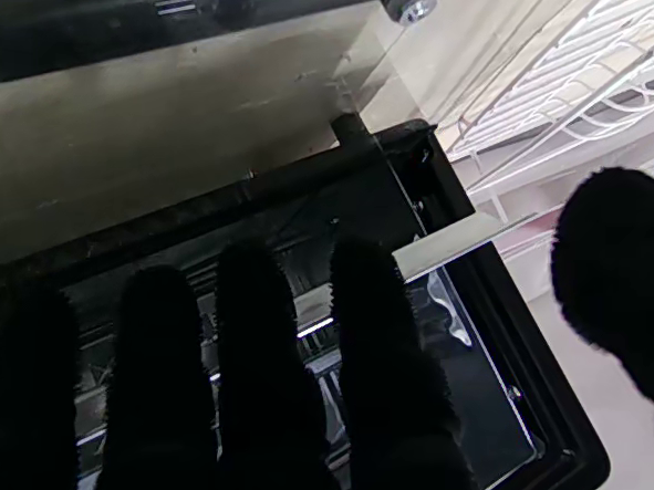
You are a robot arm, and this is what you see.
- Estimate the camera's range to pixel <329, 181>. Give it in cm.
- 25.2 cm
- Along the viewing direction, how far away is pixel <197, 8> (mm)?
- 111 mm
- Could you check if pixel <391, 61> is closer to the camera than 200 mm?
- No
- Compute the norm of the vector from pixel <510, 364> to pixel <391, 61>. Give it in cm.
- 13.8 cm
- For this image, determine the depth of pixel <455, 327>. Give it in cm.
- 26.2 cm
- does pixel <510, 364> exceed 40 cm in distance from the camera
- No
